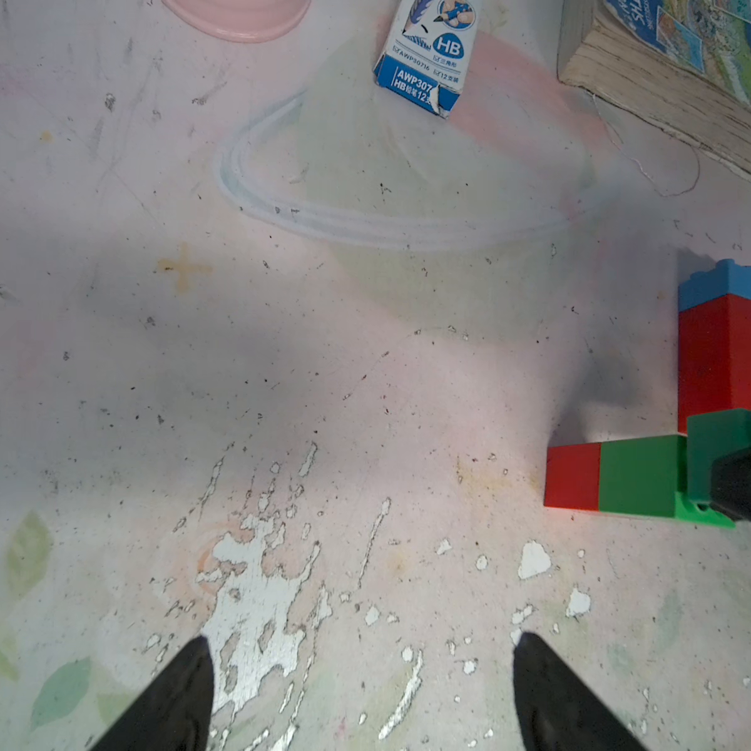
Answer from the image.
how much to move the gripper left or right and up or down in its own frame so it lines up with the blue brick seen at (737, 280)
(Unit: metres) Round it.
0.23 metres right, then 0.03 metres up
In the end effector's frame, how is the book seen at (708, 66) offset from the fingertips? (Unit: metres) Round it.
0.22 metres right, then 0.15 metres up, then 0.27 metres forward
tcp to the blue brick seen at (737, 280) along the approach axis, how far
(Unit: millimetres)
roughly 197 millimetres
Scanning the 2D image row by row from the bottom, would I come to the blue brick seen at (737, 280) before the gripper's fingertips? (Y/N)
N
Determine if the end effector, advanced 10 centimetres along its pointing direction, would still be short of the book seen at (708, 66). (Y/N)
Y
